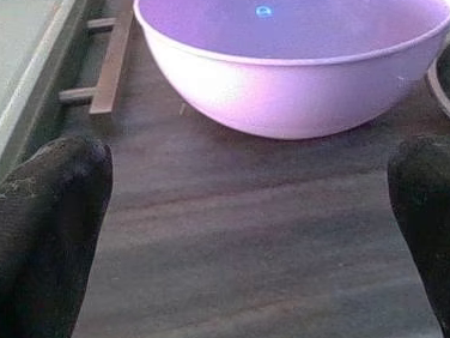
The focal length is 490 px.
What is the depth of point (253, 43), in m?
0.26
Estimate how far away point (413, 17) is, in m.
0.22
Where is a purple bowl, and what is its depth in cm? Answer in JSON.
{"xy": [295, 28], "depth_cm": 26.0}
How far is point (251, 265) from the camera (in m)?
0.17
